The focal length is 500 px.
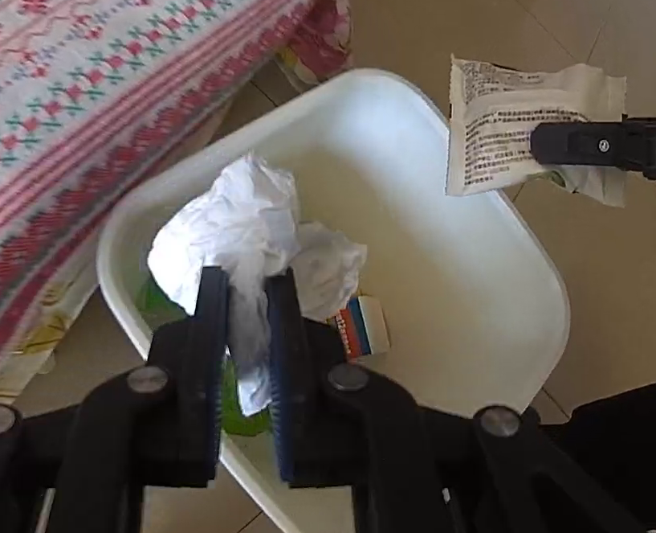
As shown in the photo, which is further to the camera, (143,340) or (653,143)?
(143,340)

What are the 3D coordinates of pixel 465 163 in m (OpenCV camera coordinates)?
(0.066, -0.046, 0.226)

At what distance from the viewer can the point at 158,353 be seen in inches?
3.64

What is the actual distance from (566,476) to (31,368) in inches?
9.47

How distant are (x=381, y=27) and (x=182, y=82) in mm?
559

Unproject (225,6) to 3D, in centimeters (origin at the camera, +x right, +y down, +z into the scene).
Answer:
(-4.6, -12.2, 20.5)

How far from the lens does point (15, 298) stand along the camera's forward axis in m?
0.172

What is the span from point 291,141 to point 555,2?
92.5cm

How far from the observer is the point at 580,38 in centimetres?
88.0

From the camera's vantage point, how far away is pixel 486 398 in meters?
0.305

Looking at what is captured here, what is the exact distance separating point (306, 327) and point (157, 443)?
0.039 metres

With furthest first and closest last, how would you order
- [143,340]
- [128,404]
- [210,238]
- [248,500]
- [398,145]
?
[248,500], [398,145], [143,340], [210,238], [128,404]

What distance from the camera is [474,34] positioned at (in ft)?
2.443

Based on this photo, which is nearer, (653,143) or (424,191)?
(653,143)

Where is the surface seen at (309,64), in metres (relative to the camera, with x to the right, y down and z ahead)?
(-0.014, -0.187, 0.435)

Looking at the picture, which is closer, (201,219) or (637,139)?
(201,219)

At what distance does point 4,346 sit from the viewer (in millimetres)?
174

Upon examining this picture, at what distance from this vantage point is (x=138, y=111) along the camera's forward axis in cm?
18.6

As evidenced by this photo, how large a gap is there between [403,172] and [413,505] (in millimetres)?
307

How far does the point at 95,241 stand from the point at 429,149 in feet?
0.702

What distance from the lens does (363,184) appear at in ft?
1.265

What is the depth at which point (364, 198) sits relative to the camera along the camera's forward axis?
396 mm

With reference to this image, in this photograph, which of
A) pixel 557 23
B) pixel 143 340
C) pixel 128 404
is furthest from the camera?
pixel 557 23
